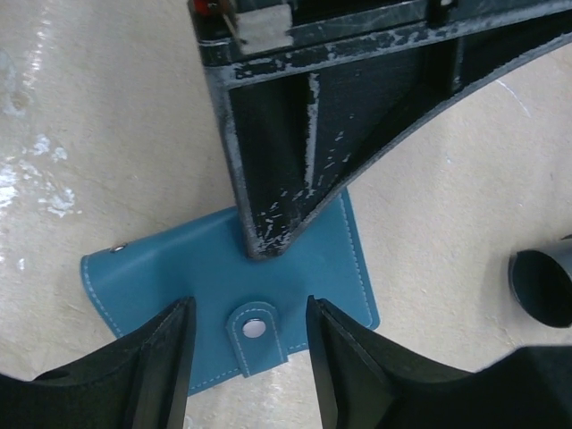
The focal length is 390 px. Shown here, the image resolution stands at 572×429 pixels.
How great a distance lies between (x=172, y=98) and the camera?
17.5 cm

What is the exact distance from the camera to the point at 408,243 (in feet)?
0.714

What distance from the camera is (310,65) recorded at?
84 mm

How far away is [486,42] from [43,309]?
187 millimetres

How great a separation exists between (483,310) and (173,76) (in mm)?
215

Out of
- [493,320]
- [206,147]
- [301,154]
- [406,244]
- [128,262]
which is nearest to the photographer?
[301,154]

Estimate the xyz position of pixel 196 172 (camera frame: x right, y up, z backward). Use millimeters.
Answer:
(-42, 19, -179)

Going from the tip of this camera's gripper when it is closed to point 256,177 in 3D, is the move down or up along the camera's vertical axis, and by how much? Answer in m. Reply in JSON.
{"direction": "up", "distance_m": 0.048}

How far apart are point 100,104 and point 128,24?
38 mm

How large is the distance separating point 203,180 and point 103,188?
0.045 metres

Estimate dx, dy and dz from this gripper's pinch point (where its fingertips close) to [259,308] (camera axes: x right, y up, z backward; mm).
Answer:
(3, 1, -6)

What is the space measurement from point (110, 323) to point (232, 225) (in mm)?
59

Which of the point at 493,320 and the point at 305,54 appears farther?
the point at 493,320

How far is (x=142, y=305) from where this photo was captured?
0.463ft

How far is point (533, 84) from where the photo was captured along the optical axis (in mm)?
241

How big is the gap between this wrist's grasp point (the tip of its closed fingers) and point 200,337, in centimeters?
2.3

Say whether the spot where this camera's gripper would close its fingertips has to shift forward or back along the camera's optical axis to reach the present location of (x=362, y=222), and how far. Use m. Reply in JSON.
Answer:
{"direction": "forward", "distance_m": 0.063}

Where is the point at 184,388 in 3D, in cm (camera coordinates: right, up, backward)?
(-3.1, -5.3, -11.5)

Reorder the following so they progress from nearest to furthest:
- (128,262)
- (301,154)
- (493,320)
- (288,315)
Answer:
(301,154) → (128,262) → (288,315) → (493,320)

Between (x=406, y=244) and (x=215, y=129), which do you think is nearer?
(x=215, y=129)

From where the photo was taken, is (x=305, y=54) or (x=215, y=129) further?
(x=215, y=129)

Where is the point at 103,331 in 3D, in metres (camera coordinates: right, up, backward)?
(-0.083, -0.053, -0.168)

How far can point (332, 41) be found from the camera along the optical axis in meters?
0.083

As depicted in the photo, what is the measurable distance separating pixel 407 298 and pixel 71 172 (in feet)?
0.598

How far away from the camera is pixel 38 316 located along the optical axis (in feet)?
0.524

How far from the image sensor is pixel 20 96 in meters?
0.155

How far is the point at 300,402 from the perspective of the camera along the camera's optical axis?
20.1 centimetres
